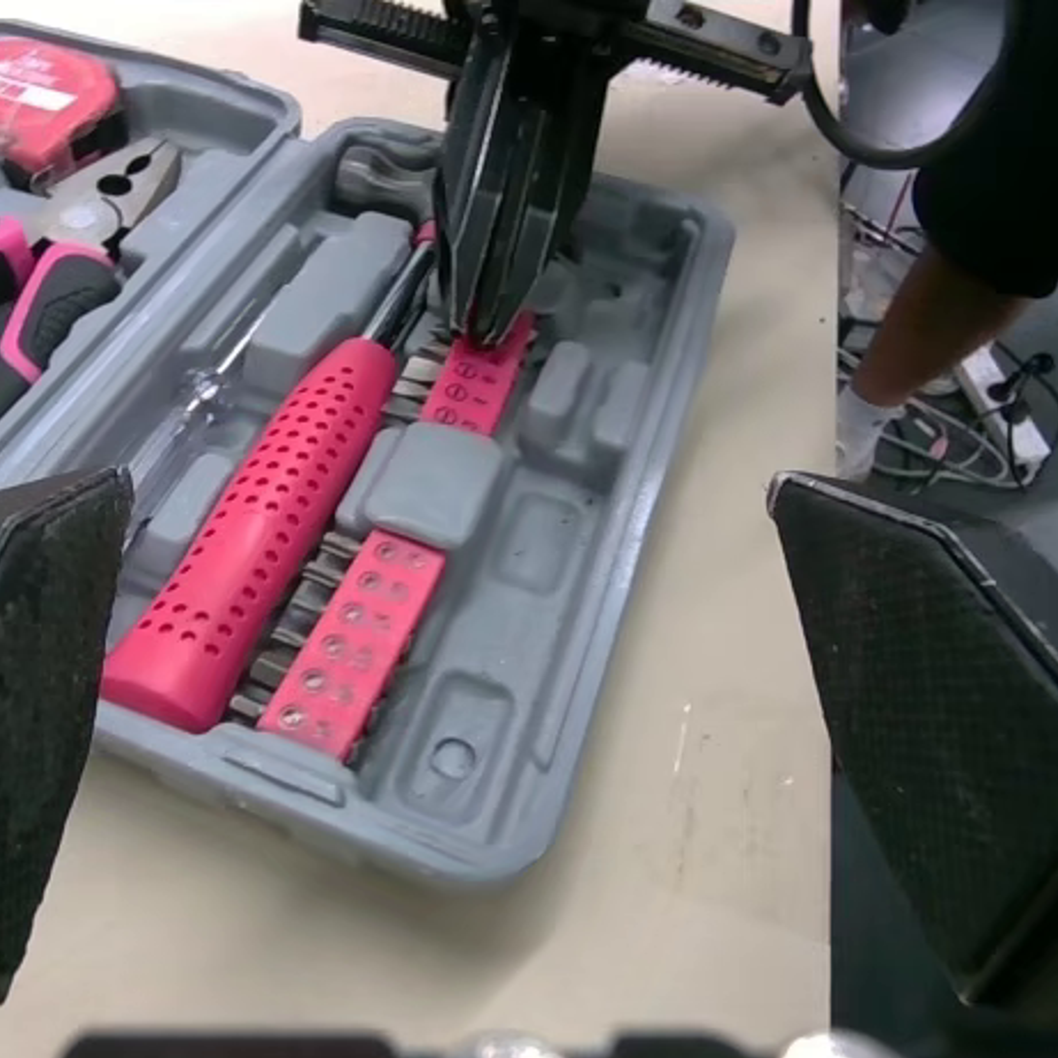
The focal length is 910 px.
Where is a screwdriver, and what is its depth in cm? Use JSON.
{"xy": [175, 666], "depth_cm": 15.6}
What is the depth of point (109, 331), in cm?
21.5
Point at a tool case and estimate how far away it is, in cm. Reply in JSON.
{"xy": [253, 269], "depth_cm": 23.8}
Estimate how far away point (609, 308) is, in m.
0.24
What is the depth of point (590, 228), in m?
0.25
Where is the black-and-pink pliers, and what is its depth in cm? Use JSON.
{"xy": [49, 262], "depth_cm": 21.9}
